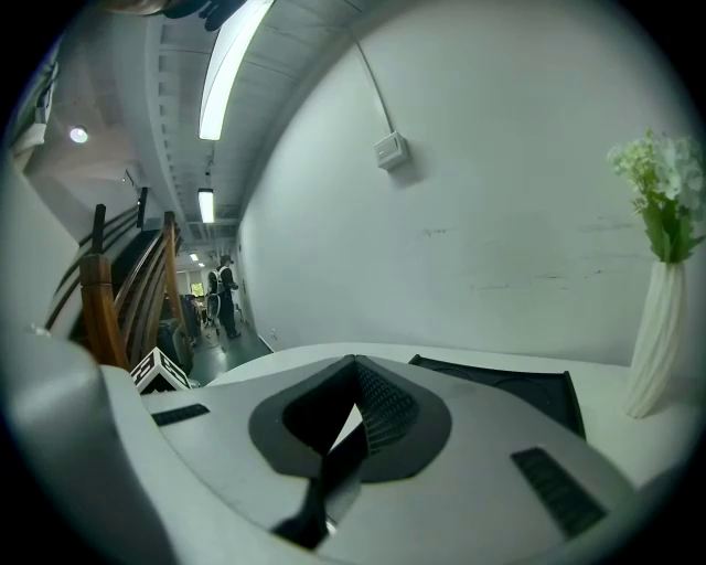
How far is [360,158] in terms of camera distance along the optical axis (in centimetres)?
56.0

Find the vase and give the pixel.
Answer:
(658, 326)

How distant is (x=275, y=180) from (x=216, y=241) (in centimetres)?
407.3

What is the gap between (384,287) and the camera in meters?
0.561

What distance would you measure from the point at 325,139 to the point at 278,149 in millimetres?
866

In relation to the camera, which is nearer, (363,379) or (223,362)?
(363,379)

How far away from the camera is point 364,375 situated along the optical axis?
9.4cm

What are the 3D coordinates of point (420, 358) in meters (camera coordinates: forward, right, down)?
(0.273, 0.118, 0.144)

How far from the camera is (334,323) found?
81.7cm

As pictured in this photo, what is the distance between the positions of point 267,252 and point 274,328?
87.9cm

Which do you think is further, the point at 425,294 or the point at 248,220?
the point at 248,220

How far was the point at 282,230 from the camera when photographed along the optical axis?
3.971 feet

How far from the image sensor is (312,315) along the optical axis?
988 millimetres

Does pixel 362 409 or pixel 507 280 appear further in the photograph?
pixel 507 280

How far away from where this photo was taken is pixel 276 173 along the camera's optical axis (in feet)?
4.105

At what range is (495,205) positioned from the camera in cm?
29.3

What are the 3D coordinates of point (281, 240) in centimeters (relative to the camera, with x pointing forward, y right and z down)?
(124.6, -58.5, -30.4)

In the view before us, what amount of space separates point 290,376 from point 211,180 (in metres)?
3.541
